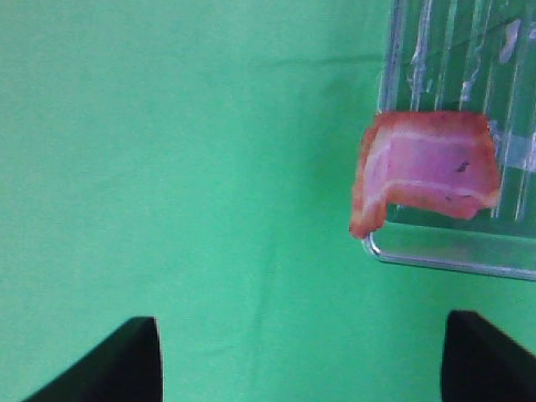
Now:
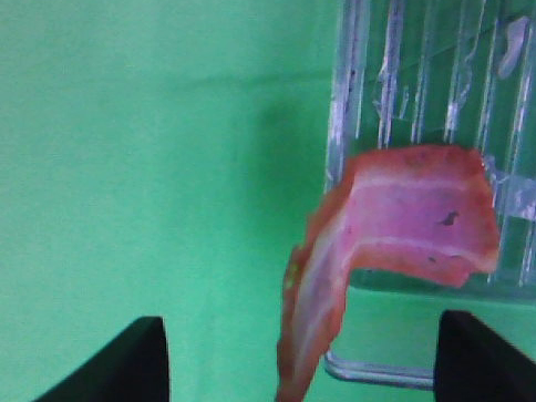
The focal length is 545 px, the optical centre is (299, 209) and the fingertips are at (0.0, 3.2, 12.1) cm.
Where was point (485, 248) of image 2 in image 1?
[489, 189]
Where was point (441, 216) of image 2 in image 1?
[456, 165]
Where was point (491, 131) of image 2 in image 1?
[494, 102]
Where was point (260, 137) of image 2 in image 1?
[322, 104]
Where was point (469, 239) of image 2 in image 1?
[476, 182]
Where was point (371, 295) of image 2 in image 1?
[401, 225]
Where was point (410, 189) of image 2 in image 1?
[433, 144]
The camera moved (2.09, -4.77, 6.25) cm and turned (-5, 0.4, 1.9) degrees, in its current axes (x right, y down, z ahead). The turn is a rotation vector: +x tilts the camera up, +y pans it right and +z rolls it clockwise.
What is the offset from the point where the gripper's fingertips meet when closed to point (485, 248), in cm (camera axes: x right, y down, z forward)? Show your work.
Match in image 1: (489, 189)
Lens distortion: small
Corrected for the turn = (489, 189) rotated by (5, -0.4, -1.9) degrees = (485, 135)
Disparity in y = 135 − 248 = -113 px
Pixels from centre = 135 − 209 = -74 px
Depth = (focal length × move down − pixels from centre × move ahead) ÷ disparity = (545 × (-4.77) − (-74) × 6.25) ÷ (-113) = (-2599.65 − (-462.5)) ÷ (-113) = -2137.15 ÷ (-113) = 18.9 cm
Right of the camera = (x − centre x) × depth ÷ focal length = (485 − 299) × 18.9 ÷ 545 = 6.5 cm
Down from the camera = (y − centre y) × depth ÷ focal length = (248 − 209) × 18.9 ÷ 545 = 1.4 cm
Offset = (right, down, depth) − fingertips = (6.5, 1.4, 18.9) − (0.0, 3.2, 12.1) = (6.5, -1.8, 6.8) cm
Between the fingers? no
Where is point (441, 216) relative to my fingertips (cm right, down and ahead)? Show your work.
Match in image 1: (456, 165)
Lens distortion: small
Corrected for the turn = (456, 165) rotated by (5, -0.4, -1.9) degrees = (451, 112)
Disparity in y = 112 − 216 = -104 px
Pixels from centre = 112 − 209 = -97 px
Depth = (focal length × move down − pixels from centre × move ahead) ÷ disparity = (545 × (-4.77) − (-97) × 6.25) ÷ (-104) = (-2599.65 − (-606.25)) ÷ (-104) = -1993.4 ÷ (-104) = 19.2 cm
Right of the camera = (x − centre x) × depth ÷ focal length = (441 − 299) × 19.2 ÷ 545 = 5.0 cm
Down from the camera = (y − centre y) × depth ÷ focal length = (216 − 209) × 19.2 ÷ 545 = 0.2 cm
Offset = (right, down, depth) − fingertips = (5.0, 0.2, 19.2) − (0.0, 3.2, 12.1) = (5.0, -3.0, 7.1) cm
Between the fingers? no
